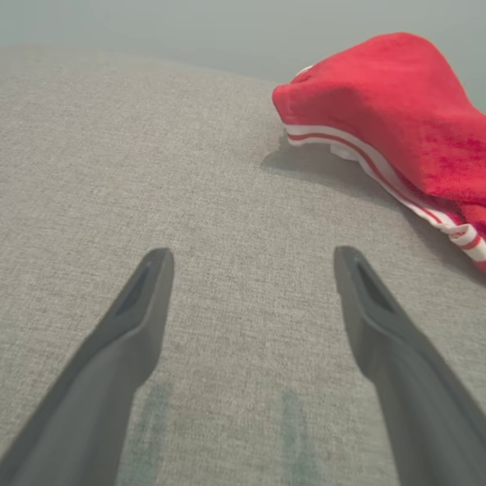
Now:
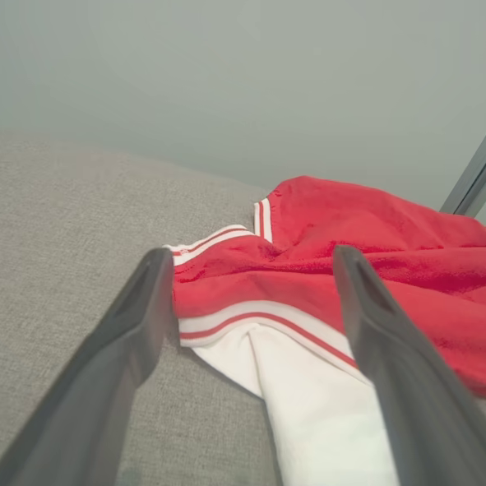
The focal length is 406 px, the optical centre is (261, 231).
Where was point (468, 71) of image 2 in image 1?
out of view
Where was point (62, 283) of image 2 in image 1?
[125, 157]
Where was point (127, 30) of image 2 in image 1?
out of view
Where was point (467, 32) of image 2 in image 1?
out of view
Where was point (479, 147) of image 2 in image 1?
out of view
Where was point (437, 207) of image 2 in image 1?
out of view
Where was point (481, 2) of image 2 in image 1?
out of view
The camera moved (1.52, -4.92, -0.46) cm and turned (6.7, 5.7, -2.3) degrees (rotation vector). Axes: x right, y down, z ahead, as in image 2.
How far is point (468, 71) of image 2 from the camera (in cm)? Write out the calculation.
Match in image 1: out of view, so can't triangulate
Depth ≈ 58.6 cm
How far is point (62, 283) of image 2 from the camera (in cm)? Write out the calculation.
Match in image 1: (125, 157)
Lens distortion: small
Corrected for the turn = (125, 157) rotated by (-6.7, -5.7, 2.3) degrees = (83, 197)
Parallax in y = 197 - 283 = -86 px
Pixels from centre = 197 - 231 = -34 px
Depth = (focal length · move down - pixels from centre · move ahead) / parallax = (406 · (-4.92) - (-34) · (-0.46)) / (-86) = (-1997.52 - 15.64) / (-86) = -2013.16 / (-86) = 23.4 cm
